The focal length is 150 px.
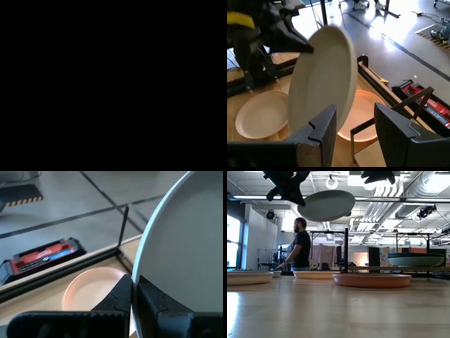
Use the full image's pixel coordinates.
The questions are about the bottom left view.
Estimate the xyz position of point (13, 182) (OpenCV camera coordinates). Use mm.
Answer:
(-1563, -1158, 2500)

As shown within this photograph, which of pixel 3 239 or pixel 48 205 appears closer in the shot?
pixel 3 239

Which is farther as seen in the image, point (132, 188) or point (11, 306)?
point (132, 188)

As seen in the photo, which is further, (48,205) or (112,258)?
(48,205)

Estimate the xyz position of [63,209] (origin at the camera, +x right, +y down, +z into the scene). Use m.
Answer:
(-0.667, -0.631, 2.142)

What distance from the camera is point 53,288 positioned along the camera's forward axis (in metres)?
0.386

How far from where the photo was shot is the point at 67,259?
107.7cm

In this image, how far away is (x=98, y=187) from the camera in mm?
2680

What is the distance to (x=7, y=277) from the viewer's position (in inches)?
35.41

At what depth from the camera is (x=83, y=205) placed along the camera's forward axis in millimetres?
2268

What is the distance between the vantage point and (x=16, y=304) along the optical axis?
0.354m

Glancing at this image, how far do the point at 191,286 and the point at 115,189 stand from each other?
2842 mm

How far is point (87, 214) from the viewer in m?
2.121

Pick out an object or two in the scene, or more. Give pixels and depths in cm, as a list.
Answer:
- peach plate [89, 292]: 38.6 cm

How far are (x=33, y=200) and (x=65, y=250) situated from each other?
1586mm

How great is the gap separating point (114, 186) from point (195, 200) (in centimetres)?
292.1

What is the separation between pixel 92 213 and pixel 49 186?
1018 millimetres

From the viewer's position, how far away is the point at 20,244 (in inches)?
64.71
